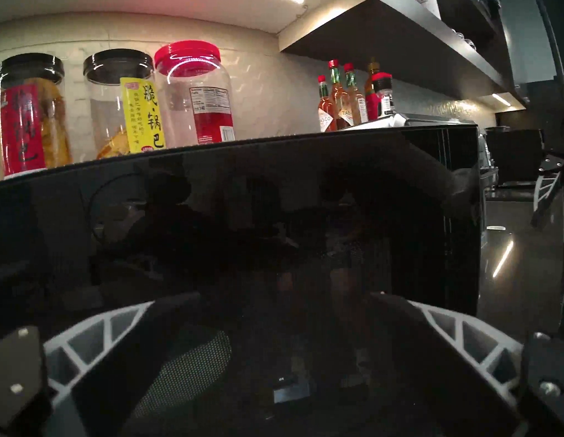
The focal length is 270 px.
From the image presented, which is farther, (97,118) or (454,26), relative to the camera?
(454,26)

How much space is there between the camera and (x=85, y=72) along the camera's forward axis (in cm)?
31.4

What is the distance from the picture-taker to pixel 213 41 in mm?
590

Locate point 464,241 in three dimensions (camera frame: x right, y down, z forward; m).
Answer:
(0.134, 0.016, 0.184)

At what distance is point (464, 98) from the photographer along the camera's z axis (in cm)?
157.7

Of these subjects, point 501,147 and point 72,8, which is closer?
point 72,8

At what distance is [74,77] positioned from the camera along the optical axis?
42.5cm

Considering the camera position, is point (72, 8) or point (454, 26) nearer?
point (72, 8)

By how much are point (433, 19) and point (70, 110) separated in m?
0.902

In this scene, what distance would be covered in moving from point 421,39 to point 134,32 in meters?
0.731

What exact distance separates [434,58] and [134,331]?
1.131 metres

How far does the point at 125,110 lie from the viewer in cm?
31.6

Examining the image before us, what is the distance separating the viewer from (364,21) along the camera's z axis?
578 mm

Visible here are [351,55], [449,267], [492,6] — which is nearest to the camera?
[449,267]

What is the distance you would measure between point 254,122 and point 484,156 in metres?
0.986

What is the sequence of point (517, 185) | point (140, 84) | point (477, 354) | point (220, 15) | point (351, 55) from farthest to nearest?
point (517, 185), point (351, 55), point (220, 15), point (140, 84), point (477, 354)

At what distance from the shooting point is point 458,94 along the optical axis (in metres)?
1.458

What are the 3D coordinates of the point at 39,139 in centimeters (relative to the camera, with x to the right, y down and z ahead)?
(-27.2, -9.1, 26.0)

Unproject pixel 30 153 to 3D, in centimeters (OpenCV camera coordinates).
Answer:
(-28.0, -7.3, 25.4)

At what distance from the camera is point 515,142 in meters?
1.454

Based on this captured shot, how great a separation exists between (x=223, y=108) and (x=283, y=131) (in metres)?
0.290

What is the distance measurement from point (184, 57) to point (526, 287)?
2.605ft

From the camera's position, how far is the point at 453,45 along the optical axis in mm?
750
